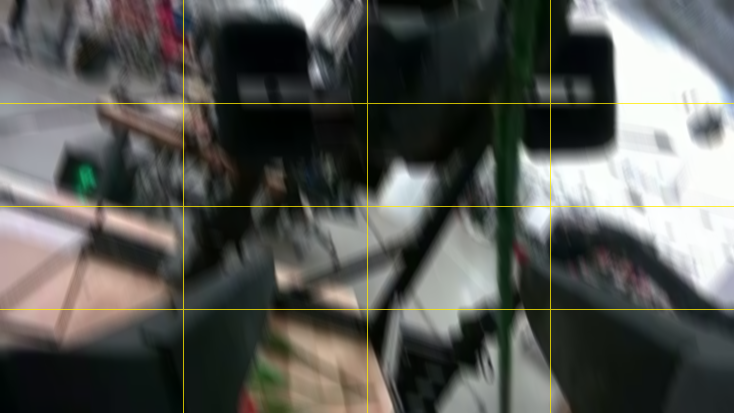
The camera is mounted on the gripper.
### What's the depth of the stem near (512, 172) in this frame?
4.4 inches.

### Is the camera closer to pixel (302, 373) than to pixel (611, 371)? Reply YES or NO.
NO.

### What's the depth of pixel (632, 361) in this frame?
2.7 inches.

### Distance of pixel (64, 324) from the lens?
18.3 inches.

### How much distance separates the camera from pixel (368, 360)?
27.9 inches.

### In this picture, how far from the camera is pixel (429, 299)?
144.0 inches.

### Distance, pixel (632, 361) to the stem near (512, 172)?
2.3 inches.

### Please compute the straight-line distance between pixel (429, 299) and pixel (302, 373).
126.4 inches.

